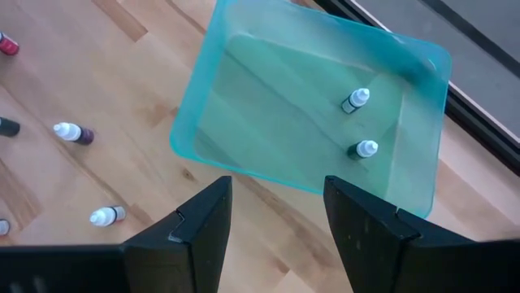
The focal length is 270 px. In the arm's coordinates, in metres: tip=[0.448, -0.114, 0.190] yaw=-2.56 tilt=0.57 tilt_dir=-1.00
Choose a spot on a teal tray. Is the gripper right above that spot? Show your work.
Teal tray: pixel (264, 126)
Where the gripper would land: (266, 198)
Gap right in the picture ≈ -0.002 m
Gap up in the picture ≈ 0.084 m
Picture right, in the arm's axes = (cos(yaw), sin(yaw)) = (cos(-2.56), sin(-2.56)) = (-0.836, -0.549)
Picture up, in the arm's axes = (-sin(yaw), cos(yaw)) = (0.549, -0.836)
Move = gap right × picture right + gap up × picture up = -0.002 × (-0.836, -0.549) + 0.084 × (0.549, -0.836) = (0.048, -0.069) m
New position = tip + move = (0.448, -0.114) + (0.048, -0.069) = (0.496, -0.183) m
Length of the move = √(0.048² + (-0.069)²) = 0.084 m
Lined up (within 0.02 m)? 0.084 ≥ 0.02, so no
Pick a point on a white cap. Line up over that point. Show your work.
White cap: pixel (67, 130)
Where the gripper would land: (266, 198)
Gap right in the picture ≈ -0.200 m
Gap up in the picture ≈ 0.065 m
Picture right, in the arm's axes = (cos(yaw), sin(yaw)) = (cos(-2.56), sin(-2.56)) = (-0.836, -0.549)
Picture up, in the arm's axes = (-sin(yaw), cos(yaw)) = (0.549, -0.836)
Move = gap right × picture right + gap up × picture up = -0.200 × (-0.836, -0.549) + 0.065 × (0.549, -0.836) = (0.203, 0.055) m
New position = tip + move = (0.448, -0.114) + (0.203, 0.055) = (0.651, -0.059) m
Length of the move = √(0.203² + 0.055²) = 0.210 m
Lined up to begin with (within 0.02 m)? 0.210 ≥ 0.02, so no
